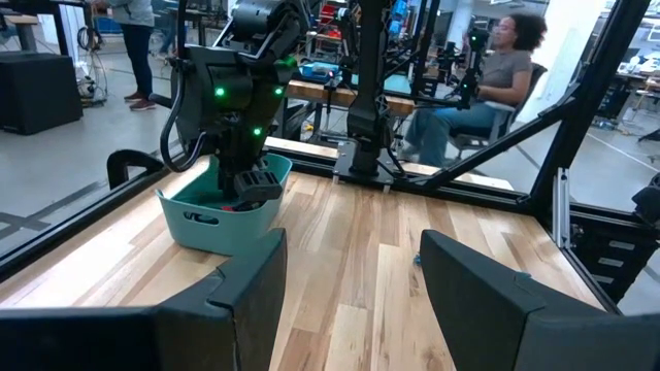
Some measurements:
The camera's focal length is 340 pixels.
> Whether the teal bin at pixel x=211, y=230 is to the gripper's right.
no
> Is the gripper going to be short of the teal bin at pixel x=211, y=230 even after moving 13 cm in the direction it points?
yes
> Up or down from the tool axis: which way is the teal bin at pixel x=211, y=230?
down
